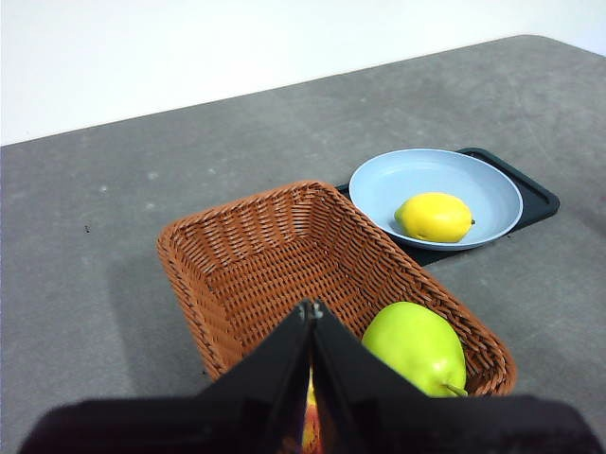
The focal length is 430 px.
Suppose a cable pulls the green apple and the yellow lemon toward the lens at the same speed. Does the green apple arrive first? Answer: yes
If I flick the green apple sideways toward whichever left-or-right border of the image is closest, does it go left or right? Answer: right
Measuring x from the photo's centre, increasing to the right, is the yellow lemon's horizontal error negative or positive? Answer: positive
